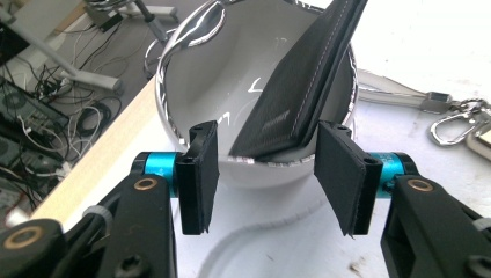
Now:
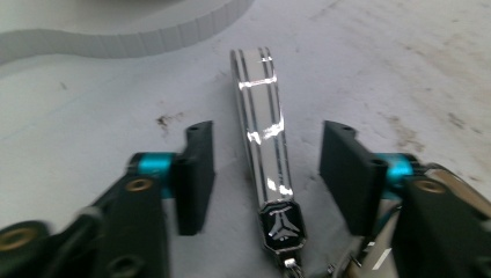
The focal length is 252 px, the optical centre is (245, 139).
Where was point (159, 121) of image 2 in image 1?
[350, 268]
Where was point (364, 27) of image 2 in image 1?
[455, 129]
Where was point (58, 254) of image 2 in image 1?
on the gripper
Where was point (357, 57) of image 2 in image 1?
[465, 162]
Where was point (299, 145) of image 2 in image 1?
hidden
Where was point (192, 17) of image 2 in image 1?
hidden
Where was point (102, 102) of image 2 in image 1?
[302, 265]
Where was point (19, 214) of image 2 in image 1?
out of view
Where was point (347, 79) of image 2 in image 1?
[468, 187]
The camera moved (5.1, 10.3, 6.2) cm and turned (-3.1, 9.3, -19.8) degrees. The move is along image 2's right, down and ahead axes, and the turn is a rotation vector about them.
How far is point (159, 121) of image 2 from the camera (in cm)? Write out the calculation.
Match in image 1: (350, 268)
Lens distortion: small
Corrected for the turn = (350, 268) rotated by (3.1, -9.3, 19.8) degrees = (260, 266)
Parallax in y = 266 - 121 = 145 px
Pixels from centre = 266 - 139 = 127 px
Depth = (focal length * move down - pixels from centre * move ahead) / parallax = (252 * 10.3 - 127 * 6.2) / 145 = (2595.6 - 787.4) / 145 = 1808.2 / 145 = 12.5 cm
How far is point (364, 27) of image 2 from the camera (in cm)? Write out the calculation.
Match in image 1: (455, 129)
Lens distortion: small
Corrected for the turn = (455, 129) rotated by (3.1, -9.3, 19.8) degrees = (388, 175)
Parallax in y = 175 - 27 = 148 px
Pixels from centre = 175 - 139 = 36 px
Depth = (focal length * move down - pixels from centre * move ahead) / parallax = (252 * 10.3 - 36 * 6.2) / 148 = (2595.6 - 223.2) / 148 = 2372.4 / 148 = 16.0 cm
